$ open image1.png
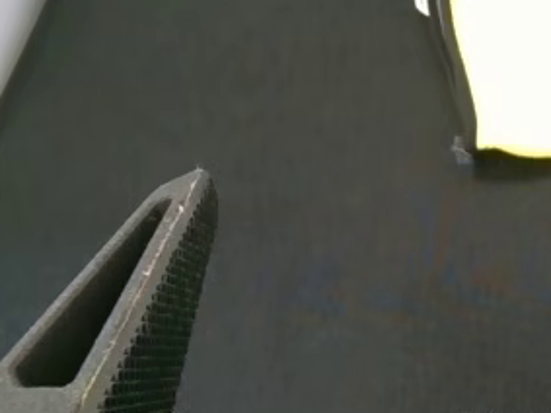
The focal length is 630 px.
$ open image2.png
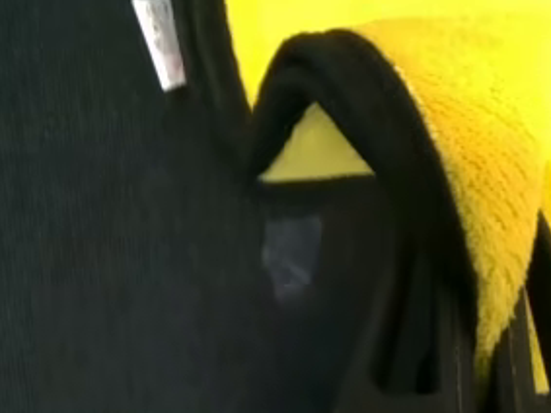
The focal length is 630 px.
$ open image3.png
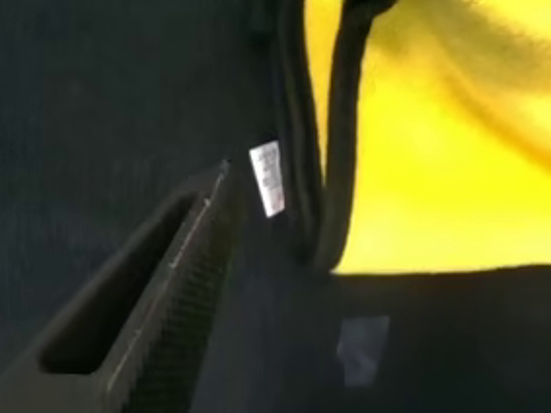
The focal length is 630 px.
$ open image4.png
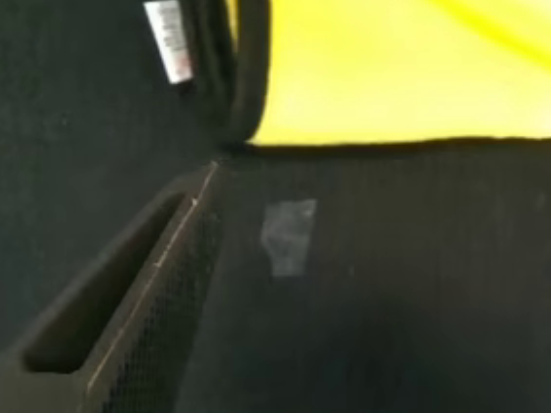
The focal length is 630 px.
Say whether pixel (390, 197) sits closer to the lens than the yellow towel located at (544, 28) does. no
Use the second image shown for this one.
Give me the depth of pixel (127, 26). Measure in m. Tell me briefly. About 0.192 metres from the camera.
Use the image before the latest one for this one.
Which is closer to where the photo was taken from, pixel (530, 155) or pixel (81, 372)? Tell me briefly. Pixel (81, 372) is closest.
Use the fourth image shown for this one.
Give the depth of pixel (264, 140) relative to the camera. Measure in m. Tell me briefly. Somewhere near 0.201 metres.
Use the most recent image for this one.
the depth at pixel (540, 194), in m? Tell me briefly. Its depth is about 0.243 metres.
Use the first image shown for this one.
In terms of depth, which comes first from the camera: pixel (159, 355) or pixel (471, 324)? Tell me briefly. That's pixel (159, 355).
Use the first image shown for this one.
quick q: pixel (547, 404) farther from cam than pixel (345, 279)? no
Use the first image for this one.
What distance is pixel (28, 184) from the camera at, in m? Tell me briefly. Estimated at 0.484 metres.
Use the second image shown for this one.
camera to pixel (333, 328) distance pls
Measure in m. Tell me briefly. It's about 0.206 metres away.
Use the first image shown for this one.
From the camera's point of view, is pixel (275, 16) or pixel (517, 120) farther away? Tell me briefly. Pixel (275, 16) is more distant.
